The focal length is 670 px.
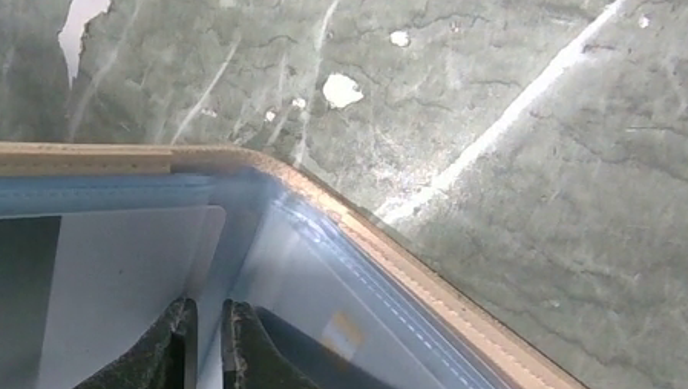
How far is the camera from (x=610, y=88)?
106mm

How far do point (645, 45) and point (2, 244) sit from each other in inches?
4.19

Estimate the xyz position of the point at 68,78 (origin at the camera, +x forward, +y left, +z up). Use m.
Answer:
(0.179, 0.077, 0.033)

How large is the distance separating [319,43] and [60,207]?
5.8cm

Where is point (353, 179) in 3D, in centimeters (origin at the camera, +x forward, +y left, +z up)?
(13.3, -0.1, 0.3)

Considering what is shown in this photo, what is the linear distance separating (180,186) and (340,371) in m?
0.05

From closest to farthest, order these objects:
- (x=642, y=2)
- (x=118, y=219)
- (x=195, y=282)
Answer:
(x=642, y=2)
(x=118, y=219)
(x=195, y=282)

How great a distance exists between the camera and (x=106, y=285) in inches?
5.05

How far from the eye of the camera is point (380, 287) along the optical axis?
0.13 m

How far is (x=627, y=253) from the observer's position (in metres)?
0.11

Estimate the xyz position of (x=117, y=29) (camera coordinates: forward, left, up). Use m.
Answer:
(0.163, 0.057, 0.042)

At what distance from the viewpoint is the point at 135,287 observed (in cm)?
13.4

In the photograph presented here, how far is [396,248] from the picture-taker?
128mm

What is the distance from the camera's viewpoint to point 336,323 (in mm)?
135

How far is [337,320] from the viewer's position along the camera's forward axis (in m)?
0.14

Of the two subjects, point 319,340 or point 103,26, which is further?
point 103,26

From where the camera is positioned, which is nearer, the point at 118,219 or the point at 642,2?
the point at 642,2

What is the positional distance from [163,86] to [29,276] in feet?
0.20

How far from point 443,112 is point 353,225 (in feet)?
0.09

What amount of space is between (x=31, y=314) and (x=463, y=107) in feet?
0.29

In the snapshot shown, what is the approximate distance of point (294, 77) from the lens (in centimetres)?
13.6

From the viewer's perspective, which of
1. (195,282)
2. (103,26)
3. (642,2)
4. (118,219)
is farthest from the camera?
(103,26)

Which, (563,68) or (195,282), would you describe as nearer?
(563,68)
